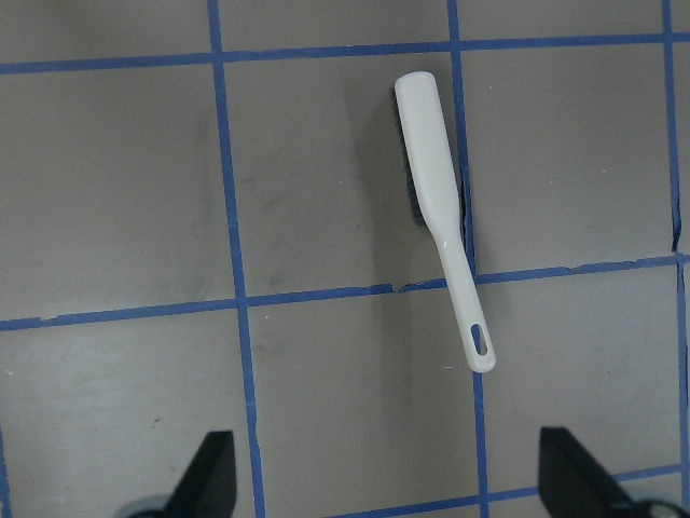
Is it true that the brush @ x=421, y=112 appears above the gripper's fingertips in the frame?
yes
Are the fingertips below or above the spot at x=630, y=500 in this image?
above
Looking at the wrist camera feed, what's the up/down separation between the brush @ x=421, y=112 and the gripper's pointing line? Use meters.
0.163 metres up
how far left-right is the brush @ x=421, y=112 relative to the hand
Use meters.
0.053 metres right
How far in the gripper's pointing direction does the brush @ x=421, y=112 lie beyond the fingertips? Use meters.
approximately 0.307 metres
